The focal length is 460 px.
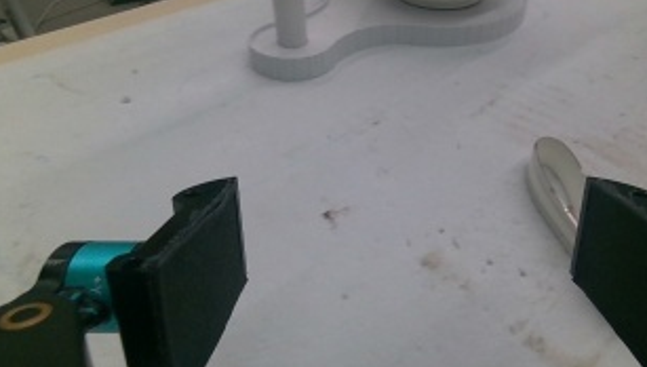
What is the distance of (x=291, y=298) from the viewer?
182 mm

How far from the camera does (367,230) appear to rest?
20.5cm

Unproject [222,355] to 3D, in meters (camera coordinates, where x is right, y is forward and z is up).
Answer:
(-0.036, 0.166, -0.062)

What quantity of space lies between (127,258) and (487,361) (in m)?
0.13

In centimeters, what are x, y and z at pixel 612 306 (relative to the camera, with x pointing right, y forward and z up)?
(5.8, 8.6, -2.5)

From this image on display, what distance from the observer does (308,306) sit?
7.03 inches

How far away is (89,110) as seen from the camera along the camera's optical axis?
0.28 meters

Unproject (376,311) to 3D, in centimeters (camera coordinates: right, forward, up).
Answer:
(2.1, 17.6, -5.0)

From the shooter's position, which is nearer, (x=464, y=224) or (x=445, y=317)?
(x=445, y=317)

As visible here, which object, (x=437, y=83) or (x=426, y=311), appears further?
(x=437, y=83)

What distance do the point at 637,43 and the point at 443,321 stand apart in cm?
29.6

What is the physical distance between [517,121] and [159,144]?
0.20 metres

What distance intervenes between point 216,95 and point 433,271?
0.17 m

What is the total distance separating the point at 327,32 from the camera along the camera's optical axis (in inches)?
12.58

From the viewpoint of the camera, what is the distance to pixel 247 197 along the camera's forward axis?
22.4 centimetres

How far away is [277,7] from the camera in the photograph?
292mm

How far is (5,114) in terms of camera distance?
0.28 meters

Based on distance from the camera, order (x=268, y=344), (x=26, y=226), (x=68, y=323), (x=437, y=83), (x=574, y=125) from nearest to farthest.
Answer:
(x=68, y=323), (x=268, y=344), (x=26, y=226), (x=574, y=125), (x=437, y=83)

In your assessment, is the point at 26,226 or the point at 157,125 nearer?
the point at 26,226

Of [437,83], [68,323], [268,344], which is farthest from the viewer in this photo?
[437,83]

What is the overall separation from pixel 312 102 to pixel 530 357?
186 millimetres

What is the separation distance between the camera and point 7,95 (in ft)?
0.97

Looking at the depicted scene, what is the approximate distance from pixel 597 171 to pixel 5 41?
6.296 ft
